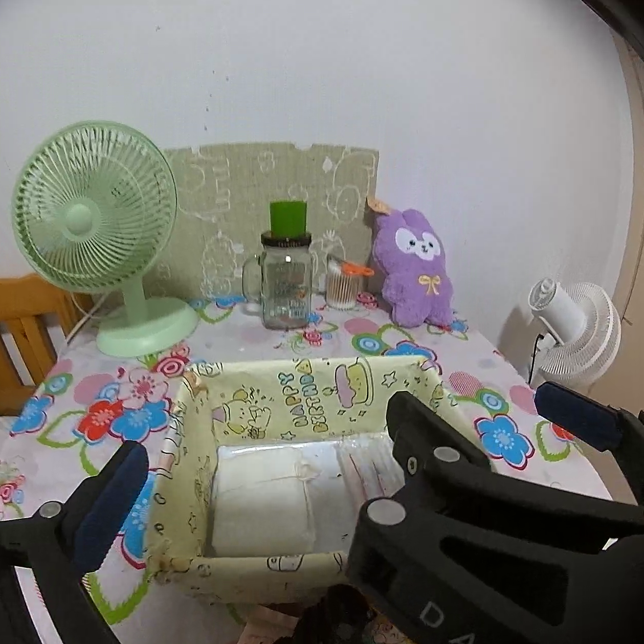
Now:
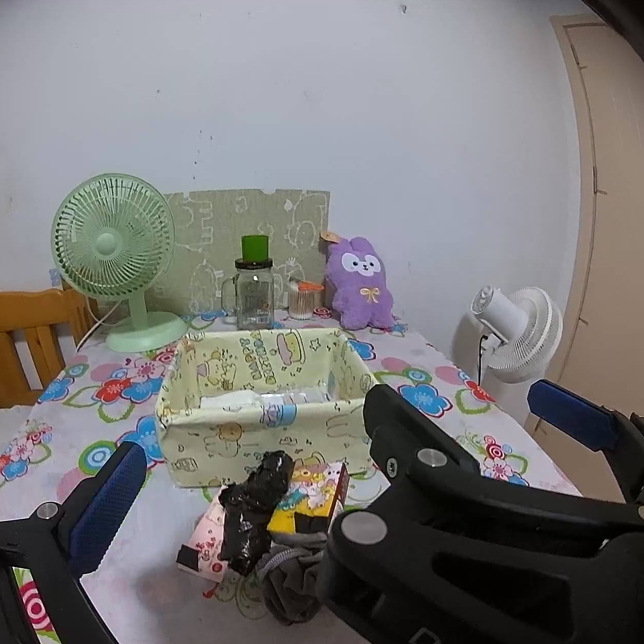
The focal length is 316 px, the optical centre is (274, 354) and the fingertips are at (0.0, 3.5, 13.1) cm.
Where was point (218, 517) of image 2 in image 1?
out of view
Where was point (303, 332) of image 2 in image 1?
[373, 362]
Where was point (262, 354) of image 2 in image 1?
[311, 394]
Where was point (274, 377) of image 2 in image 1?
[326, 424]
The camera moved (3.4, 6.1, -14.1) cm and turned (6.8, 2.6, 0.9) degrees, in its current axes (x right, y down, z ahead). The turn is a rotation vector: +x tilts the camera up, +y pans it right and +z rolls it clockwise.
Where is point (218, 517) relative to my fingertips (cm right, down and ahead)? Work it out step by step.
In image 1: out of view, so can't triangulate
Depth by eye ≈ 24.6 cm
Right of the camera ≈ -4.9 cm
Down from the camera ≈ 14.3 cm
From the fingertips = (right, down, depth) - fingertips = (-4.9, 14.3, 24.6) - (0.0, 3.5, 13.1) = (-4.9, 10.8, 11.5) cm
Would the fingertips close on that exact spot? no
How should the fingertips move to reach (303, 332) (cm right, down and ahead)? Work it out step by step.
In image 1: (373, 362)
Lens distortion: small
Corrected for the turn = (373, 362) rotated by (-6.8, -2.6, -0.9) degrees = (359, 398)
Shift in y = 398 - 332 = 66 px
Pixels from centre = 398 - 354 = 44 px
Depth = (focal length × move down - pixels from centre × move ahead) / shift = (316 × 6.1 - 44 × (-14.1)) / 66 = (1927.6 - (-620.4)) / 66 = 2548 / 66 = 38.6 cm
Right of the camera = (x - centre x) × depth / focal length = (303 - 274) × 38.6 / 316 = 3.5 cm
Down from the camera = (y - centre y) × depth / focal length = (332 - 354) × 38.6 / 316 = -2.7 cm
From the fingertips = (right, down, depth) - fingertips = (3.5, -2.7, 38.6) - (0.0, 3.5, 13.1) = (3.5, -6.2, 25.5) cm
Would the fingertips close on that exact spot? no
